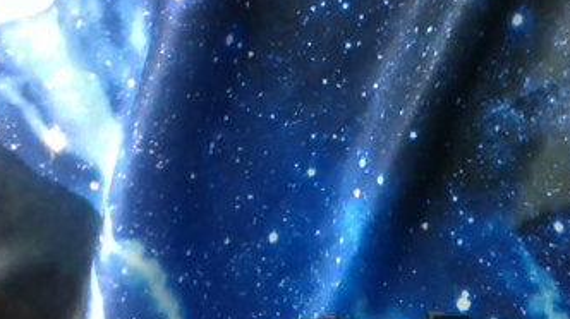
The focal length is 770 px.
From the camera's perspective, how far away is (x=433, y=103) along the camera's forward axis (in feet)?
1.190

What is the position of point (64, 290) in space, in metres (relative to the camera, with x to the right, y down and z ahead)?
(-0.109, 0.065, 0.413)

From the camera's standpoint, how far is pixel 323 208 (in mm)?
389

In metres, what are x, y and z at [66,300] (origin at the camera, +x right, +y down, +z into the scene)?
(-0.108, 0.070, 0.414)

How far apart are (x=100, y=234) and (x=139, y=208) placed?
0.069 feet

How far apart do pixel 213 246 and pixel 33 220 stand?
0.300 ft

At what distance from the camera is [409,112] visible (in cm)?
36.7

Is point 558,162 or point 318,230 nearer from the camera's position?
point 558,162

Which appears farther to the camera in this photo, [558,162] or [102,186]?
[102,186]

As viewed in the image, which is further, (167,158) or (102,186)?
(102,186)

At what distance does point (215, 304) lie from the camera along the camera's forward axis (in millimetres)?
394

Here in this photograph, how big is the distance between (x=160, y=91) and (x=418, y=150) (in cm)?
12.3

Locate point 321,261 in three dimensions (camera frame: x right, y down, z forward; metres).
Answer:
(0.019, 0.051, 0.393)

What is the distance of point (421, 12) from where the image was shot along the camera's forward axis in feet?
1.183

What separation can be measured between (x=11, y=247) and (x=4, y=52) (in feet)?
0.318

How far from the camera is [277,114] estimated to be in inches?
15.09

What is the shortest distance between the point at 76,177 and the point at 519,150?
0.711 feet

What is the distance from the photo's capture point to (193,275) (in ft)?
1.276

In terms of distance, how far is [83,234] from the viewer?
40.6 cm

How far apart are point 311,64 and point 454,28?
7.1 cm

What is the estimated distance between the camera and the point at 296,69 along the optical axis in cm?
37.8
